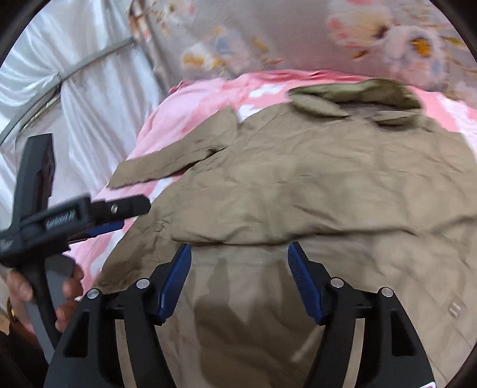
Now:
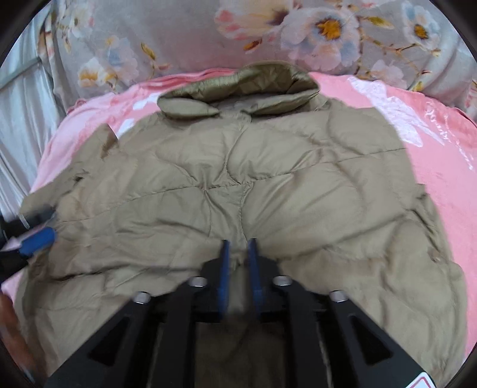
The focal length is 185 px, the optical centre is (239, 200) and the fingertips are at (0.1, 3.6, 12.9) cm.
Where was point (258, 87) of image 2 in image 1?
[376, 98]
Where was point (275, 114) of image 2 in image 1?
[392, 125]
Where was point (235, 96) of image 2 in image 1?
[354, 102]
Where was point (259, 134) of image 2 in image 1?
[391, 143]
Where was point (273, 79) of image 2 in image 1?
[389, 93]
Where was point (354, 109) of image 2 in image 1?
[448, 132]
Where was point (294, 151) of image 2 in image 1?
[420, 163]
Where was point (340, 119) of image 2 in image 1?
[444, 144]
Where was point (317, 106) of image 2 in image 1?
[422, 124]
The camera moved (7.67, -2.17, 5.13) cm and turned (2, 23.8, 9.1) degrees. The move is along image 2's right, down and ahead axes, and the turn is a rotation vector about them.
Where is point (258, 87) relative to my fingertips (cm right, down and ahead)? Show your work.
Match in image 1: (376, 98)
Lens distortion: too large to triangulate
Estimated depth ~ 25.6 cm
Right of the camera ~ 3.0 cm
Down from the camera ~ -18.3 cm
From the fingertips = (right, down, depth) - fingertips = (3.0, -18.3, 25.6) - (0.1, 3.6, 12.9) = (2.9, -21.9, 12.7) cm
Would the fingertips close on that exact spot? no
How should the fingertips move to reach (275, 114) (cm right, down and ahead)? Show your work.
Match in image 1: (392, 125)
Lens distortion: too large to triangulate
Estimated depth ~ 23.2 cm
Right of the camera ~ 4.9 cm
Down from the camera ~ -12.0 cm
From the fingertips = (right, down, depth) - fingertips = (4.9, -12.0, 23.2) - (0.1, 3.6, 12.9) = (4.8, -15.6, 10.3) cm
Would the fingertips close on that exact spot? no
